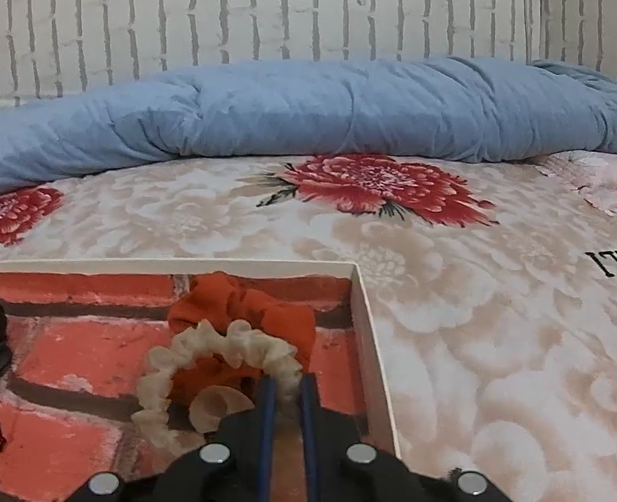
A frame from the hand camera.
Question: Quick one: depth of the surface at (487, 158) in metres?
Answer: About 0.599 m

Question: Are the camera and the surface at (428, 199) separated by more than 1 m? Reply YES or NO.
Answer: NO

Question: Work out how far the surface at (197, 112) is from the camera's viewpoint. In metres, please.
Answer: About 0.526 m

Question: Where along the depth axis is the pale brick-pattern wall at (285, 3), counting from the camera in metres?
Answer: About 0.802 m

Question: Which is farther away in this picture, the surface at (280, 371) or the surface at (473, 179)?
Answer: The surface at (473, 179)

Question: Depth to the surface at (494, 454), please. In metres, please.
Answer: About 0.144 m

